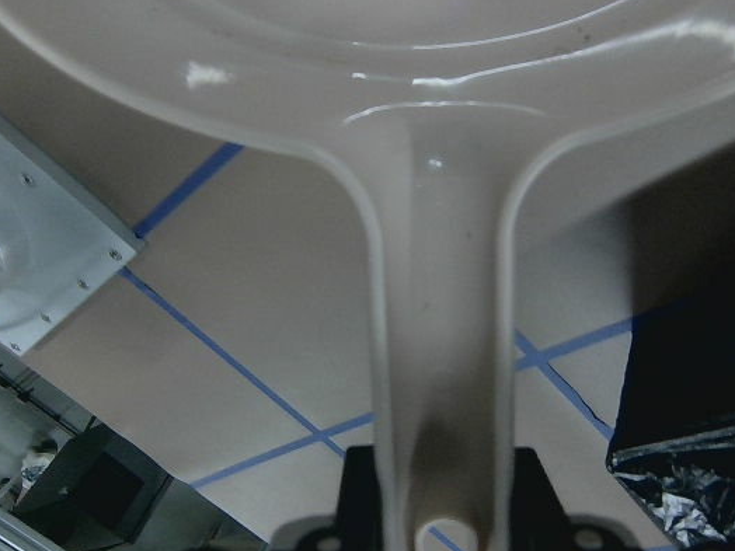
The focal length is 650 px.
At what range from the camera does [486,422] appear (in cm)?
13.8

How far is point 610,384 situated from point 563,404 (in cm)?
4.1

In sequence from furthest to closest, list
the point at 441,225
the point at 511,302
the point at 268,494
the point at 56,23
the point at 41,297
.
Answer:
1. the point at 268,494
2. the point at 41,297
3. the point at 511,302
4. the point at 56,23
5. the point at 441,225

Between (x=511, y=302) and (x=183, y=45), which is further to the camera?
(x=511, y=302)

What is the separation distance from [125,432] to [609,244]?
1.767ft

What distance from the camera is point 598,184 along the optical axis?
34.3cm

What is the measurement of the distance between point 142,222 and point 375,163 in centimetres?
37.4

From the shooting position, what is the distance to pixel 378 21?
166mm

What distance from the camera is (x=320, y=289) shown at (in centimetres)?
46.1

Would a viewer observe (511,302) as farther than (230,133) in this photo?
Yes

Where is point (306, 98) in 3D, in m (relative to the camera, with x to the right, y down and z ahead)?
(-0.015, -0.043, 0.159)

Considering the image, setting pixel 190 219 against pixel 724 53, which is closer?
pixel 724 53

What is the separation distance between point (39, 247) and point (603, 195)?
1.335 ft

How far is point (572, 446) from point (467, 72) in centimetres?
38.9

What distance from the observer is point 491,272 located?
137 mm

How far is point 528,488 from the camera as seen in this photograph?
136 mm

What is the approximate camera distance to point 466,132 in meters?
0.150

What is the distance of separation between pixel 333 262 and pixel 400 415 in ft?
1.010

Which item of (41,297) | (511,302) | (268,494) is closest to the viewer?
(511,302)

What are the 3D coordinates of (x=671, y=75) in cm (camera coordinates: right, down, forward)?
(8.0, -5.3, 16.7)

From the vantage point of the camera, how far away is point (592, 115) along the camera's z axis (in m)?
0.168

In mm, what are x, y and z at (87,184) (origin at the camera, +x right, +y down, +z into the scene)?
(-199, -65, 469)

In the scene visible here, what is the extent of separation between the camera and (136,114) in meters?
0.415
